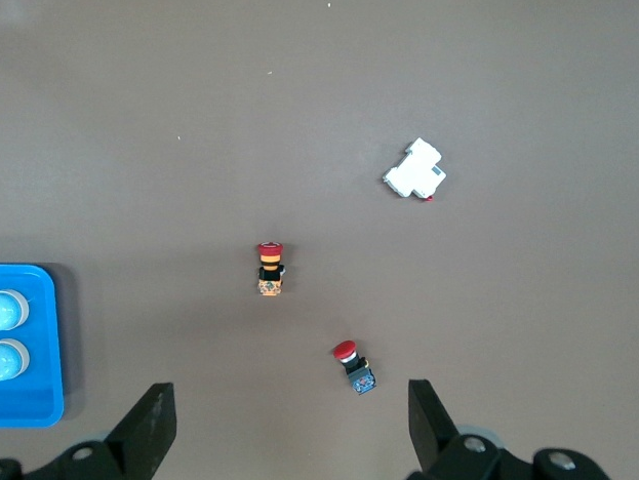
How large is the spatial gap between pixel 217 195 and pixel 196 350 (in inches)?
9.91

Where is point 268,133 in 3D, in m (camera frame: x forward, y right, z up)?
(0.596, -0.077, 0.159)

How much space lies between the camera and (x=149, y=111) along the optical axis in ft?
1.945

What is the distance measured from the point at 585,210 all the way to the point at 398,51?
0.373 m

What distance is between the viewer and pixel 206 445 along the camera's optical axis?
65.7cm

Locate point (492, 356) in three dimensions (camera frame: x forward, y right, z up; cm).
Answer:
(63.5, 27.9, -18.8)

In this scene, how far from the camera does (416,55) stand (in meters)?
0.580

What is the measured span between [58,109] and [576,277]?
2.745 feet

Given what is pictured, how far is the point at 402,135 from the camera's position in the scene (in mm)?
595

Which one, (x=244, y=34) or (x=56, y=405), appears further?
(x=56, y=405)

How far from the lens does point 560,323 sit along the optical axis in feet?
2.057

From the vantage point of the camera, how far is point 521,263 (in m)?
0.616

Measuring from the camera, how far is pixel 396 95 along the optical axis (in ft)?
1.926

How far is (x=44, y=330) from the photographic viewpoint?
0.629 m

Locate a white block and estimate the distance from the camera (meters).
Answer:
[416, 170], 0.567 meters

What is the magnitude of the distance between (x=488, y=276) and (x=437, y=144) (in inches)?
8.67

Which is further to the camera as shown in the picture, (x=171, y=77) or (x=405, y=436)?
(x=405, y=436)
